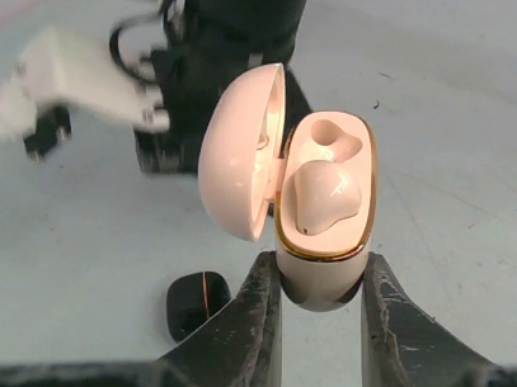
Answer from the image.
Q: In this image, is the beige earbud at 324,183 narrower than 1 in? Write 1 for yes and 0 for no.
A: 1
